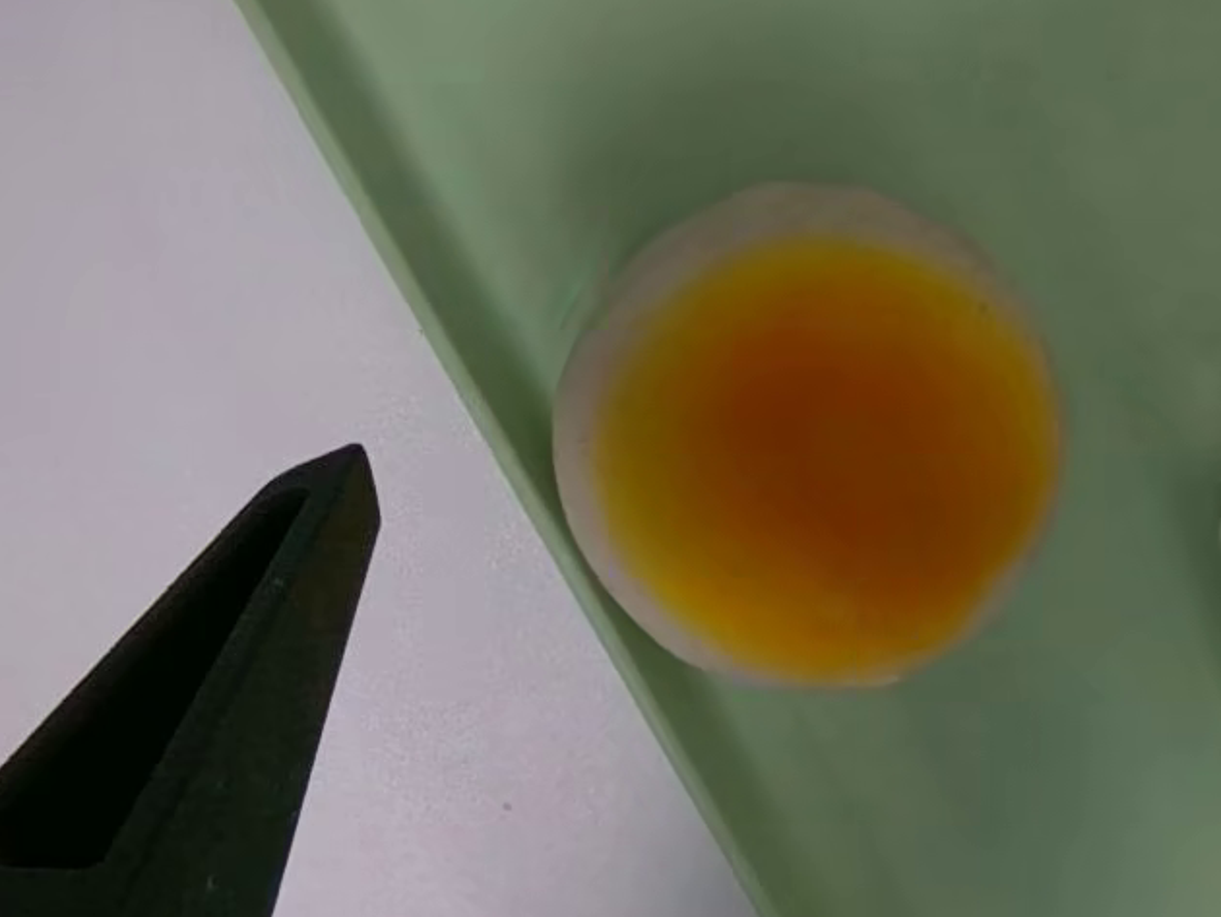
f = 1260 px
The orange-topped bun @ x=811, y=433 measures 0.061 m across.
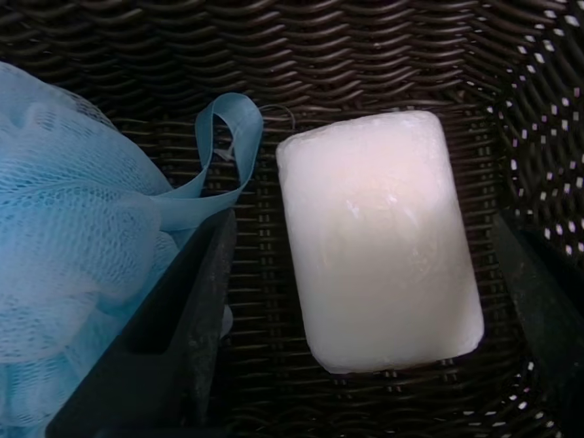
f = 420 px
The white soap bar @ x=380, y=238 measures 0.059 m across.
